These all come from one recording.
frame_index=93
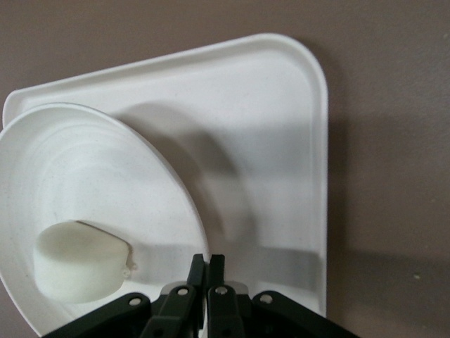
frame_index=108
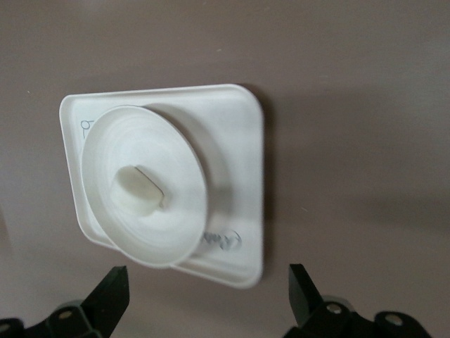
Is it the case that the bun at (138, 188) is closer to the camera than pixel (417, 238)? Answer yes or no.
No
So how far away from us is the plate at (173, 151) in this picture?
12.3 in
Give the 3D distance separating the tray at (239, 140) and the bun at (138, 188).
5.8 in
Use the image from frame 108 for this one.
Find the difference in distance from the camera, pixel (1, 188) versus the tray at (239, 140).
10.8 in
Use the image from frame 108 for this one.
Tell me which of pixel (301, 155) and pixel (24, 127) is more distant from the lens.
Pixel (24, 127)
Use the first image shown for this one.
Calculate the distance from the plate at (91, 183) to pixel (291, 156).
5.5 in
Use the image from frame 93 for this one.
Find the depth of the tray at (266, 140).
6.1 in
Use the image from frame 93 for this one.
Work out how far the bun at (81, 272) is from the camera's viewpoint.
6.6 in
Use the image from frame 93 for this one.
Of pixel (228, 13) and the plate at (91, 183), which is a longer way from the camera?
The plate at (91, 183)
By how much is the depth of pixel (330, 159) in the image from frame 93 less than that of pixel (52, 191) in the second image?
12.6 in
